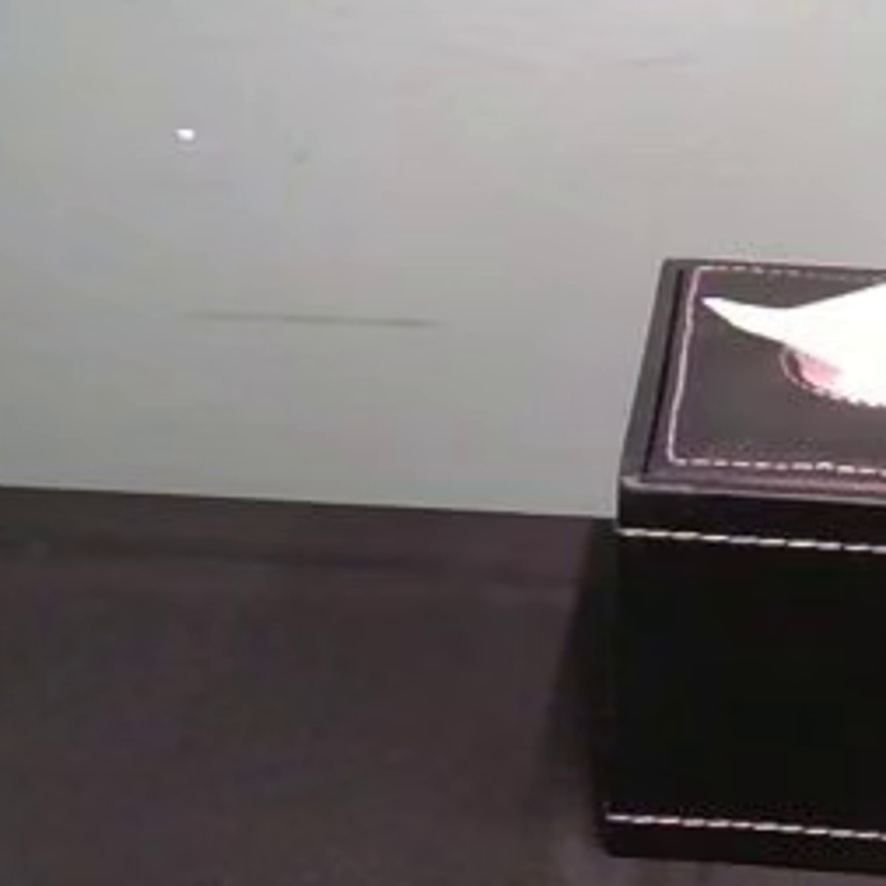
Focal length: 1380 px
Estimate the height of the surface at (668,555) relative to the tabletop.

~8 cm

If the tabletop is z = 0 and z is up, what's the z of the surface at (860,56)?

~9 cm

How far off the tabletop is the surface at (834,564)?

~8 cm

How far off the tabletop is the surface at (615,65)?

~8 cm

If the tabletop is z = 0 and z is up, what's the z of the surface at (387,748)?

~0 cm

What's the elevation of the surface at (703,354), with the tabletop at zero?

~10 cm

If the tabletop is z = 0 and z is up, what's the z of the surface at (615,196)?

~2 cm

